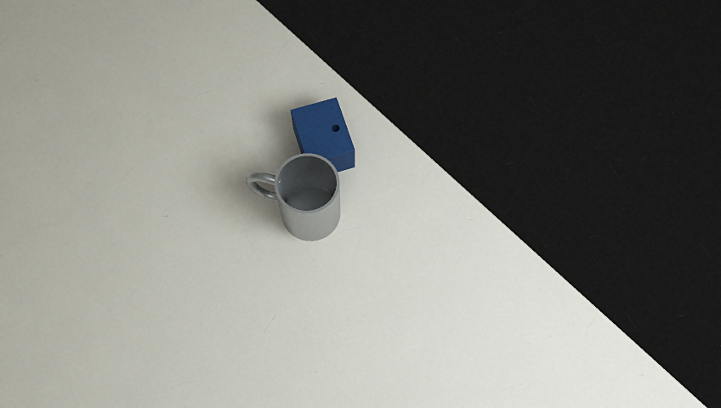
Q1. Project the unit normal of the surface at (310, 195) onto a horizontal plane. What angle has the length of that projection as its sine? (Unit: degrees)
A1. 0 degrees

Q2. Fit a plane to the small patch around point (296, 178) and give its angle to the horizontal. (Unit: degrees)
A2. 90 degrees

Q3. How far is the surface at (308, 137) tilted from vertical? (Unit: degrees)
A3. 90 degrees

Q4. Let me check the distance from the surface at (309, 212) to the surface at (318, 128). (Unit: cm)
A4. 12.0 cm

